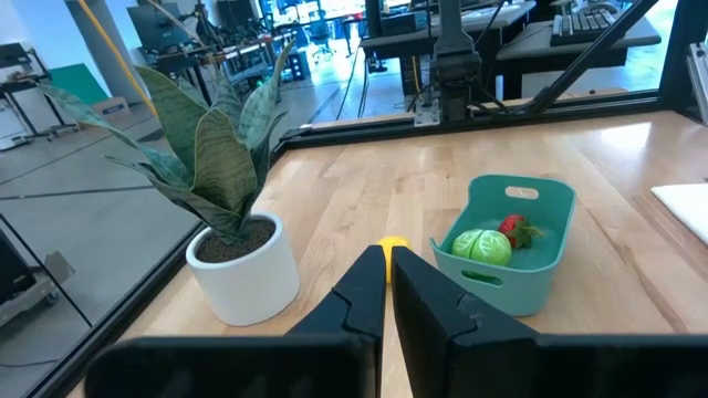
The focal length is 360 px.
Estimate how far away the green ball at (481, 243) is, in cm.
31.6
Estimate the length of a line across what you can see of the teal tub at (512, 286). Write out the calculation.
Actual size ≈ 10.6 cm
Opposite edges: (456, 220), (561, 257)
Apparent size = sqrt((561 - 456)^2 + (257 - 220)^2) = 111 px
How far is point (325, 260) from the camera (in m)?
0.418
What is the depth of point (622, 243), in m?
0.353
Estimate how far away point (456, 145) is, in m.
0.643
